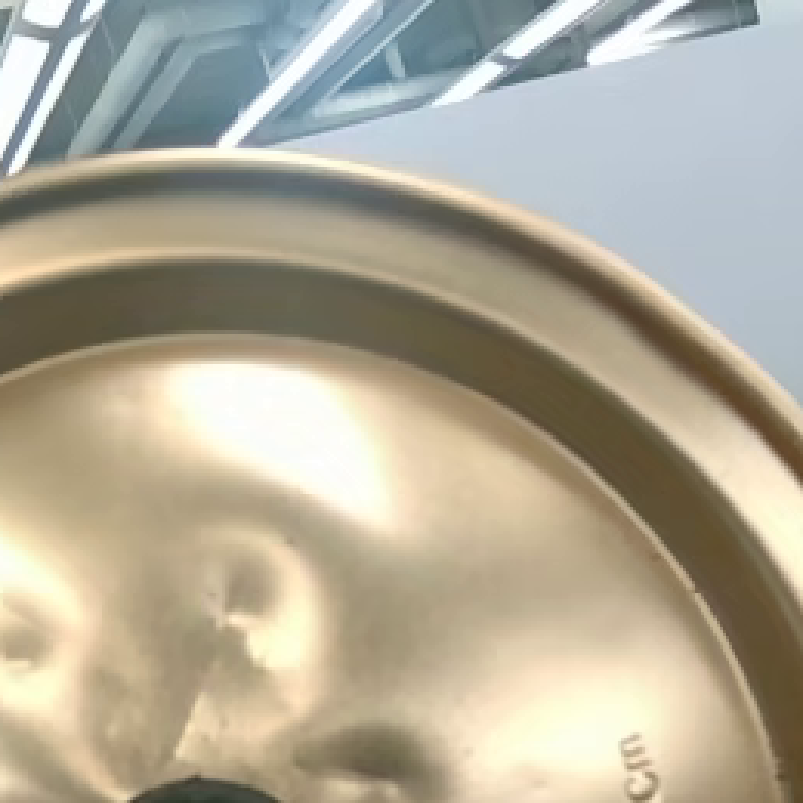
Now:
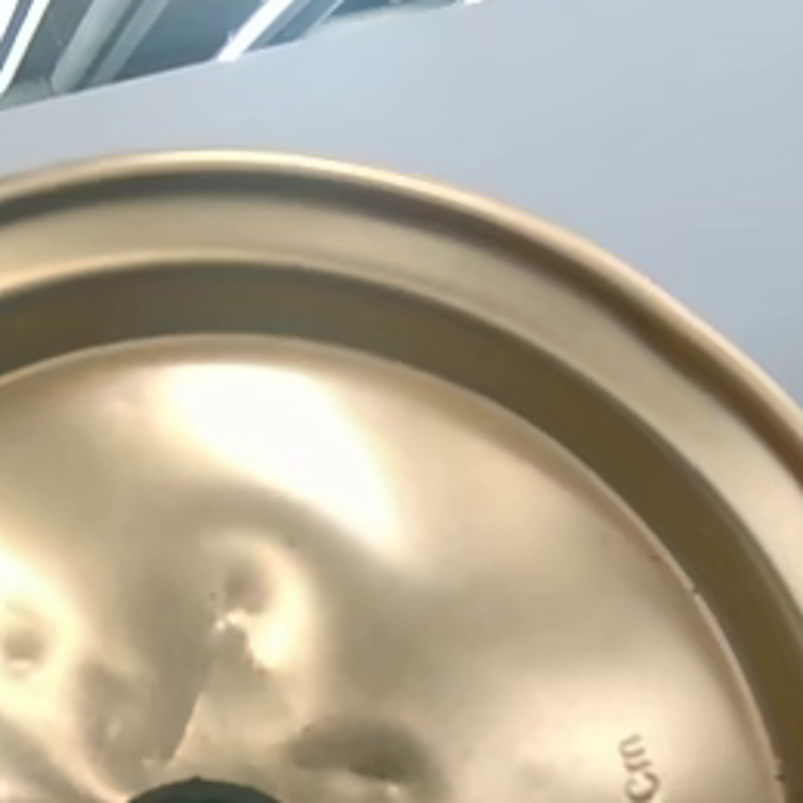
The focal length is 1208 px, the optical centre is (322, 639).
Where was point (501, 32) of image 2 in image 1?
[495, 125]
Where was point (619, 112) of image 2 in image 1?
[610, 197]
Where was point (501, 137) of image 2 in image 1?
hidden
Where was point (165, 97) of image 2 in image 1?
hidden
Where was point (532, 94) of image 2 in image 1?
[526, 182]
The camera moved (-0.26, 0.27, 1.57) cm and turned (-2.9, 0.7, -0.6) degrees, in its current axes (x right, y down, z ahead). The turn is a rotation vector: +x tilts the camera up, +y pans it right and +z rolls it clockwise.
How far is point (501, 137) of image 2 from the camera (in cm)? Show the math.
Match in image 1: hidden, so can't triangulate
Estimated depth ≈ 52.5 cm
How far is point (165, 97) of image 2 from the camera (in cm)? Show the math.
Match in image 1: hidden, so can't triangulate
Estimated depth ≈ 46.3 cm
